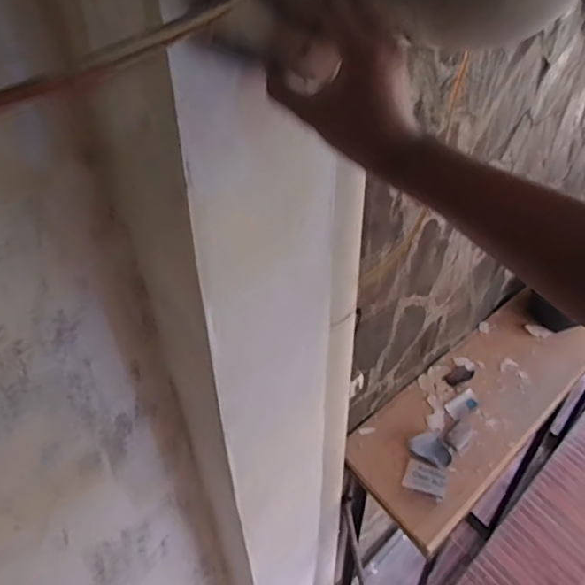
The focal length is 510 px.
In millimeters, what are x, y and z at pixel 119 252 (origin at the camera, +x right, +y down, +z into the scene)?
(-185, -49, 591)

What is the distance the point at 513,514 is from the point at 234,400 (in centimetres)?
219.9

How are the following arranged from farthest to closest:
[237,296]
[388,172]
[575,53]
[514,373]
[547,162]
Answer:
[514,373] > [547,162] > [575,53] > [237,296] > [388,172]

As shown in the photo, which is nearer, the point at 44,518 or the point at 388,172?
the point at 388,172

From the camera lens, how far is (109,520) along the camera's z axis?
90.1 centimetres

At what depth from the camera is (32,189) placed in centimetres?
49.0

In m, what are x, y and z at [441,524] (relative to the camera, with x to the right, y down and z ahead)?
(0.336, 0.500, 1.191)

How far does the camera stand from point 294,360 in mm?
664

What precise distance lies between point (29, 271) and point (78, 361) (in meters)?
0.152

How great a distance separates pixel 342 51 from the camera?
30.4 centimetres

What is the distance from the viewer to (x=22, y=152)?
460 mm

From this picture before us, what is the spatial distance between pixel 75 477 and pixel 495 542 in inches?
81.46

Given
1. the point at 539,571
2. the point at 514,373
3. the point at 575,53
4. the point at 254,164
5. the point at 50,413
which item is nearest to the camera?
the point at 254,164

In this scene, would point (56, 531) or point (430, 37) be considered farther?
point (56, 531)

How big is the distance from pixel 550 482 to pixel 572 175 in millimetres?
1697

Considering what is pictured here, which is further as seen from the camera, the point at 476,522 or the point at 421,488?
the point at 476,522

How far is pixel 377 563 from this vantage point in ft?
7.292

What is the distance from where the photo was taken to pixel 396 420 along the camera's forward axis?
53.29 inches

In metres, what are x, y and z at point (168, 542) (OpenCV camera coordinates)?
(-0.218, 0.451, 1.081)

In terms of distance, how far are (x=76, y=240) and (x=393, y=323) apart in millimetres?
752

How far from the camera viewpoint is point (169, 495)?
968 millimetres

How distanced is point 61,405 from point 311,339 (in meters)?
0.301

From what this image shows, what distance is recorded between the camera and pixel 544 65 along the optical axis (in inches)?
35.16
